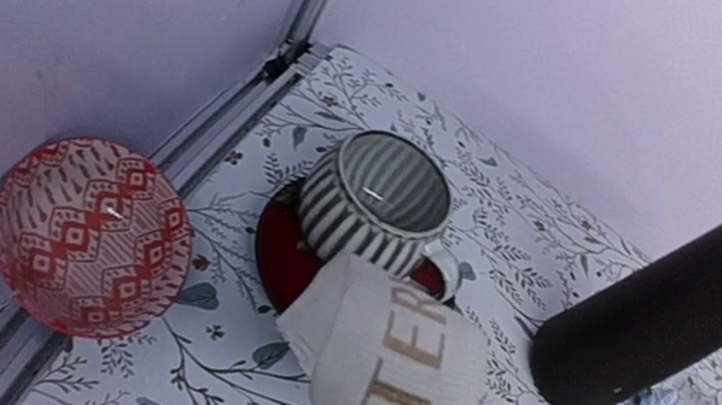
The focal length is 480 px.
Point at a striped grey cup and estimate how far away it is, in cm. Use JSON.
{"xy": [391, 181], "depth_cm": 35.6}
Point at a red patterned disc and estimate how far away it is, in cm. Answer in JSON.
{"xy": [91, 228], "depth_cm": 27.5}
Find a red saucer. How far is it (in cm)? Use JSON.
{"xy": [287, 263], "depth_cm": 32.8}
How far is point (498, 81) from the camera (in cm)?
51.4
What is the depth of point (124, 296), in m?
0.265
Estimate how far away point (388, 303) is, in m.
0.086
